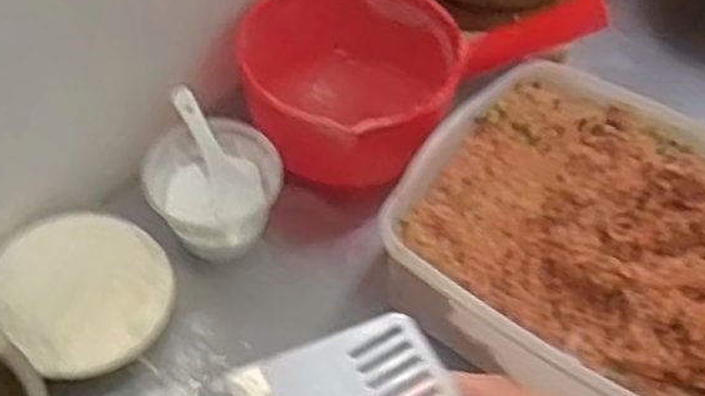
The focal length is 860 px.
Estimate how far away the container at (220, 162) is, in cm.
76.2
